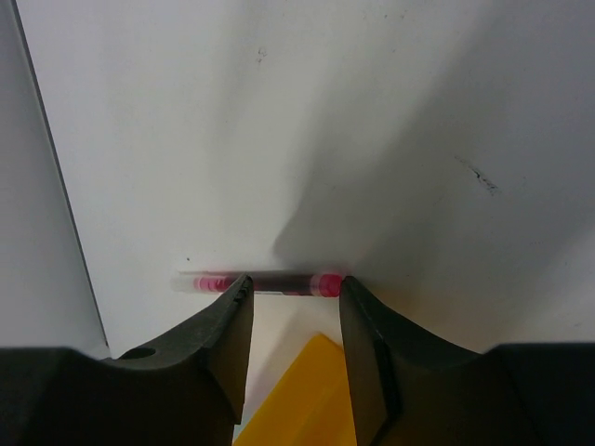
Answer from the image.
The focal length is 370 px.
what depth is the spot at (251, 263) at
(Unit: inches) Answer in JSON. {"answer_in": 7}
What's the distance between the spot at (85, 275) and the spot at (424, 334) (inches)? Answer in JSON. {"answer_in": 23}
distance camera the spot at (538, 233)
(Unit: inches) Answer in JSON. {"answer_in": 4}
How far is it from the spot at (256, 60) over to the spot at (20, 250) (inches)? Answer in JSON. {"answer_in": 17}
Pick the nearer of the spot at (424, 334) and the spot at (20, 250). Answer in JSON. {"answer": "spot at (424, 334)"}
